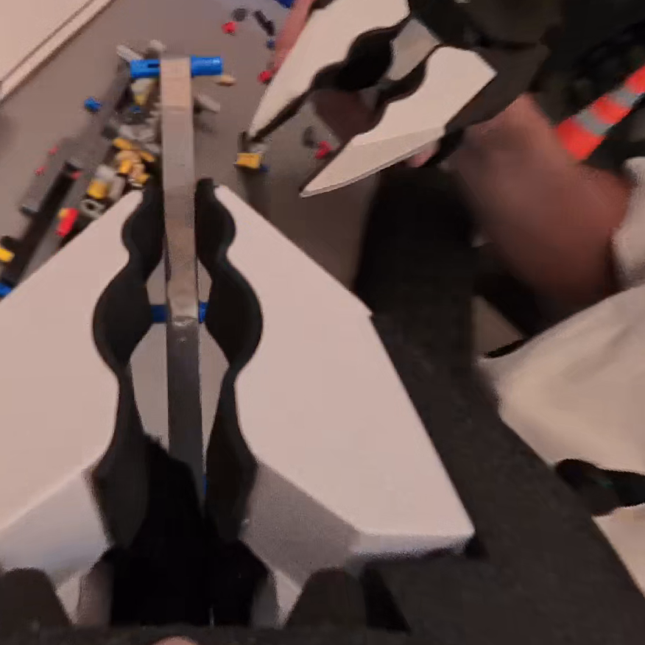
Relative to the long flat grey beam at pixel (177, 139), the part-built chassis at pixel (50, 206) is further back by 114 millimetres.
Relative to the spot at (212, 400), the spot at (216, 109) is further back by 68 millimetres.
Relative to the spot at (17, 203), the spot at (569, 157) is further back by 228 millimetres.
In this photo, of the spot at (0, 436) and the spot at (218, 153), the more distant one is the spot at (218, 153).
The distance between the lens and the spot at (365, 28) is 248 millimetres.
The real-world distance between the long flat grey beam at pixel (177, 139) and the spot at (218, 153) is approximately 241 millimetres.
